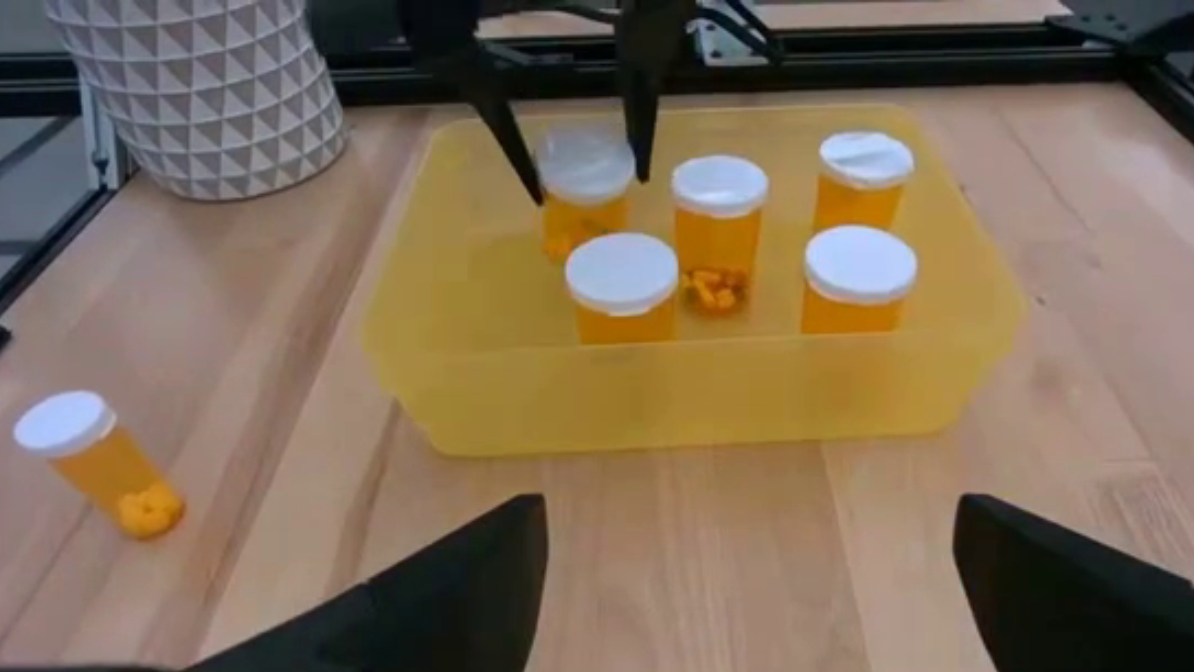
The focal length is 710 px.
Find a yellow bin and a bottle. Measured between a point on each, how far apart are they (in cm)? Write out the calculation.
Yellow bin: at (510, 392), depth ≈ 26.8 cm
Bottle: at (861, 262), depth ≈ 28.2 cm
Offset across the image ≈ 14.6 cm
Depth offset = 28.2 - 26.8 = 1.4 cm
Straight-line distance = √(offset across the image² + depth offset²) = √(14.6² + 1.4²) = 14.7 cm
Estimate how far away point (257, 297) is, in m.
0.381
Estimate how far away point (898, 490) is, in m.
0.289
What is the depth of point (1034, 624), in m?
0.086
